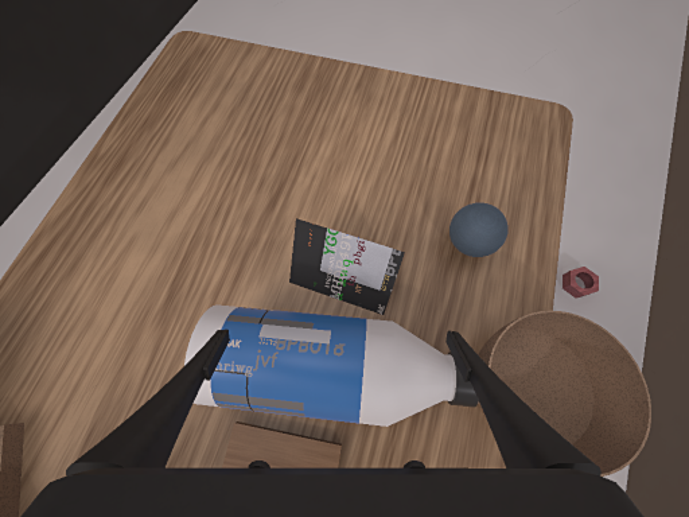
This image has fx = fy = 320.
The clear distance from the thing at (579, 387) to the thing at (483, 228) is 1.9 in.
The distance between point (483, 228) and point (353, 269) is 3.6 in.
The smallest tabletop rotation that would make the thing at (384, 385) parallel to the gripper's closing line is 5°.
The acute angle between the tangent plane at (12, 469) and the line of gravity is 0°.
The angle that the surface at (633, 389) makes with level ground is 87°.
